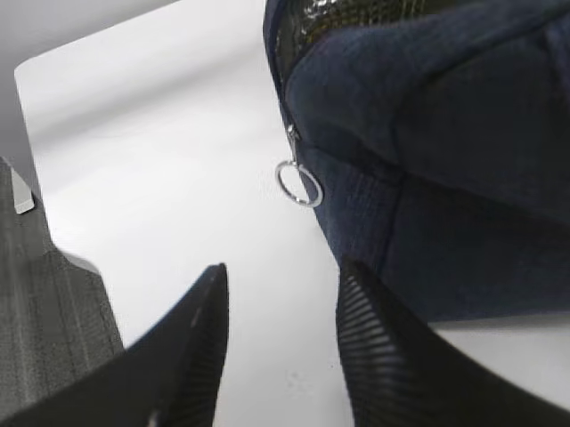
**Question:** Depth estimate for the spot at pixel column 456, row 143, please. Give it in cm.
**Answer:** 12.2 cm from the camera.

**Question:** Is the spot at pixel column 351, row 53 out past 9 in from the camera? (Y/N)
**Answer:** N.

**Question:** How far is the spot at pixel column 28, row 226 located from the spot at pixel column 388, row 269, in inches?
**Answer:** Roughly 68.4 in.

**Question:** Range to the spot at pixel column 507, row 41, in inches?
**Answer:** I'd say 4.0 in.

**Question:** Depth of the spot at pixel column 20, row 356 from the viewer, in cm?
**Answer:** Depth: 119.2 cm.

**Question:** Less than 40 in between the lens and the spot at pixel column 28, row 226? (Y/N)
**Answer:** N.

